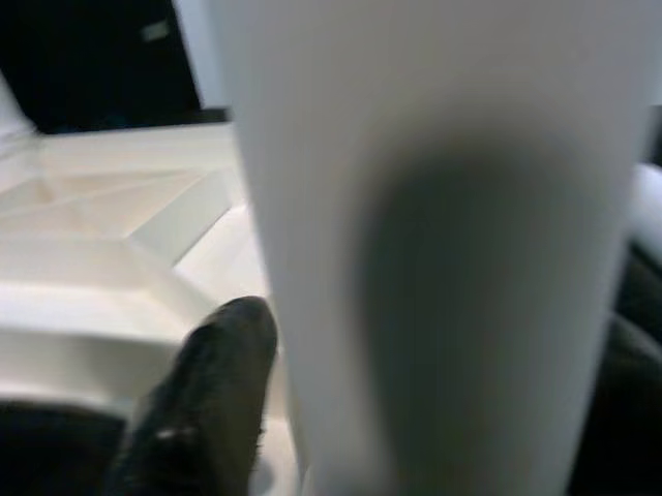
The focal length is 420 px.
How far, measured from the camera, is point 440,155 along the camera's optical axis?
2.17 inches

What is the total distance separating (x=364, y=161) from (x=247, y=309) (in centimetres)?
4.0

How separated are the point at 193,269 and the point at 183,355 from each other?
0.642 feet

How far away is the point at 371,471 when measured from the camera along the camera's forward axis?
63 millimetres

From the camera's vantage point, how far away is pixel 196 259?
0.264 m

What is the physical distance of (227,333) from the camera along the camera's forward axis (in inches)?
2.84

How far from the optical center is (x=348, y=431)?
2.53 inches

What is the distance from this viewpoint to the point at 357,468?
64 mm

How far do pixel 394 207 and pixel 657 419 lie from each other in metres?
0.043

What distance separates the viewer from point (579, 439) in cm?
5.9

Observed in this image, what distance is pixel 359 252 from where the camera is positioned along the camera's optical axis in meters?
0.060

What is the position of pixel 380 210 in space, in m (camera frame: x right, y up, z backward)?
(0.007, 0.005, -0.058)

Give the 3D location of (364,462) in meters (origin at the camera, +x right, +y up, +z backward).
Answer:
(0.005, -0.033, -0.063)

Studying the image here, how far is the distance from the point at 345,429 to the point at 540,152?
50 millimetres

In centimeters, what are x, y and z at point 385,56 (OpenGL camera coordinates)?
(0.7, 2.4, -5.2)

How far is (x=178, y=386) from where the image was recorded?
0.061 m

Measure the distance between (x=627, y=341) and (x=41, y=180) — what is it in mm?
407
